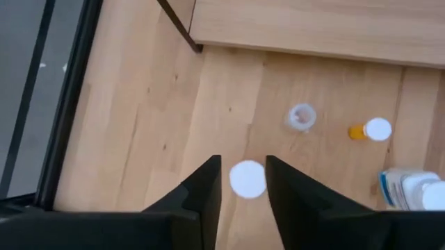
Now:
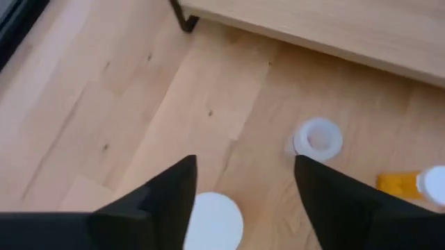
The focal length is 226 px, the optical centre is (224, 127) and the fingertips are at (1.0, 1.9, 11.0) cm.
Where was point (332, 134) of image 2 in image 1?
[310, 112]
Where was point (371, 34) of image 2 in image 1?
[327, 36]
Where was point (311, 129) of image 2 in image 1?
[296, 111]
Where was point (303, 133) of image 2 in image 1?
[292, 114]
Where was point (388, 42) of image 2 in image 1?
[339, 40]
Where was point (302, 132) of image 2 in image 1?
[291, 113]
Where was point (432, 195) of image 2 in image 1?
[371, 136]
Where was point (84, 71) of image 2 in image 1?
[133, 96]
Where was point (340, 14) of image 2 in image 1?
[304, 24]
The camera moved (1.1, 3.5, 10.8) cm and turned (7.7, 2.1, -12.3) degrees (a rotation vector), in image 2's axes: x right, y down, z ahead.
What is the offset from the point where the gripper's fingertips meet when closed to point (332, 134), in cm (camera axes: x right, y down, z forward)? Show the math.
Same point in image 1: (310, 112)
Lens distortion: small
With the camera's turn undone = (310, 112) rotated by (-7.7, -2.1, 12.3) degrees = (299, 160)
Disparity in x = 299 - 332 = -33 px
Pixels from centre = 299 - 224 = 75 px
Depth = (focal length × move right - pixels from centre × move ahead) / disparity = (226 × 1.1 - 75 × 10.8) / (-33) = (248.6 - 810) / (-33) = -561.4 / (-33) = 17.0 cm
Right of the camera = (x - centre x) × depth / focal length = (332 - 224) × 17.0 / 226 = 8.1 cm
Down from the camera = (y - centre y) × depth / focal length = (134 - 127) × 17.0 / 226 = 0.5 cm
From the fingertips = (right, down, depth) - fingertips = (8.1, 0.5, 17.0) - (1.0, 1.9, 11.0) = (7.1, -1.4, 6.0) cm
Between the fingers? no
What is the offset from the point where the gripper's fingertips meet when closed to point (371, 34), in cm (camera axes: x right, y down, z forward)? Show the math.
Same point in image 1: (327, 36)
Lens distortion: small
With the camera's turn undone = (327, 36) rotated by (-7.7, -2.1, 12.3) degrees = (327, 92)
Disparity in y = 92 - 34 = 58 px
Pixels from centre = 92 - 127 = -35 px
Depth = (focal length × move down - pixels from centre × move ahead) / disparity = (226 × 3.5 - (-35) × 10.8) / 58 = (791 - (-378)) / 58 = 1169 / 58 = 20.2 cm
Right of the camera ≈ 13.4 cm
Down from the camera ≈ -8.4 cm
From the fingertips = (right, down, depth) - fingertips = (13.4, -8.4, 20.2) - (1.0, 1.9, 11.0) = (12.4, -10.3, 9.2) cm
Between the fingers? no
